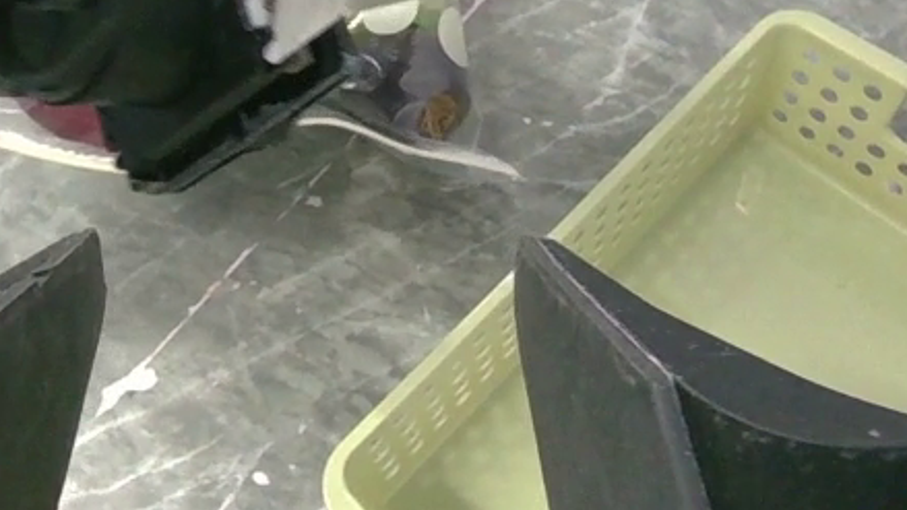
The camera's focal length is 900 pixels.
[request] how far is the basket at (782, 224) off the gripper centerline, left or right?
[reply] Seen from the wrist camera, the basket is offset from the fingertips by 8.6 inches right.
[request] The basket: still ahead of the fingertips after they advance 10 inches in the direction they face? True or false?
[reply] false
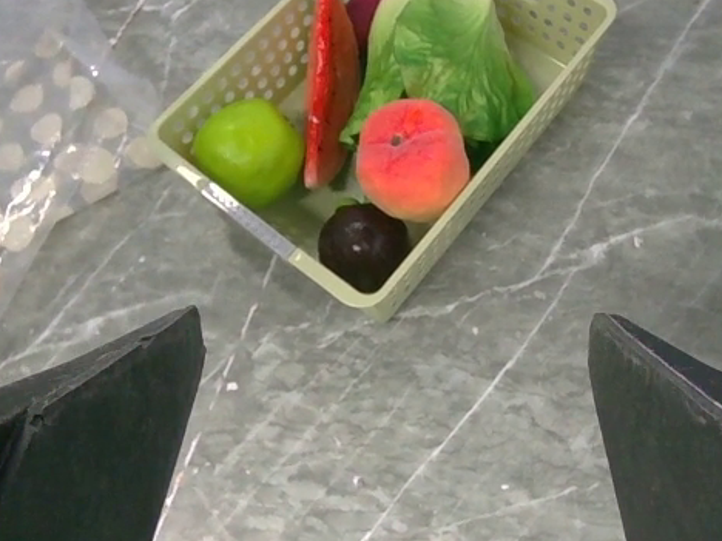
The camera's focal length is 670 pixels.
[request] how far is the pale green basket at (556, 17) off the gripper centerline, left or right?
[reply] Seen from the wrist camera, the pale green basket is offset from the fingertips by 4.4 inches right.
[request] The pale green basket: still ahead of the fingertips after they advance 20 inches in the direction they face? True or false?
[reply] false
